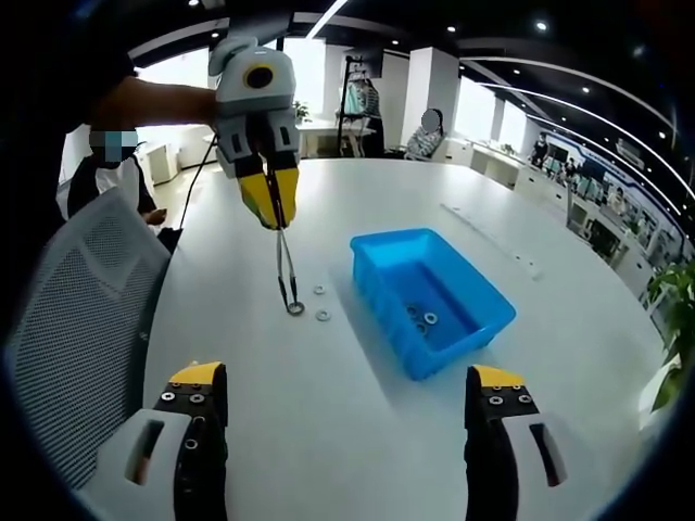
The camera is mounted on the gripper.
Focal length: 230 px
The washer at pixel (295,308) further away than the point at (488,259)? Answer yes or no.
=> no
How far off is the point at (226,232) from whoever took this picture? Use centimeters. Reply in plain English.
=> Around 35.4cm.
camera-to-point at (227,293) minus camera-to-point at (342,364)? Use centimeters. Reply in plain English.
=> I'd say 5.3cm.
Is the point at (356,156) further away from the camera than the point at (267,368)? Answer yes or no.
=> yes
Estimate how far the washer at pixel (295,308) lies from the point at (356,156) in the physical scene. Use centimeters. Reply in plain English.
=> Somewhere around 236.0cm.
Give me the range from the camera to the point at (312,90). Use centimeters. Reply in plain English.
=> Roughly 311.1cm from the viewpoint.
So how far is the point at (342,364) from the point at (312,90)? Use centimeters. Reply in plain English.
=> I'd say 432.6cm.
For the log: distance between the point at (227,293) and the point at (488,259)? Use centimeters. Reply in plain English.
=> approx 40.4cm
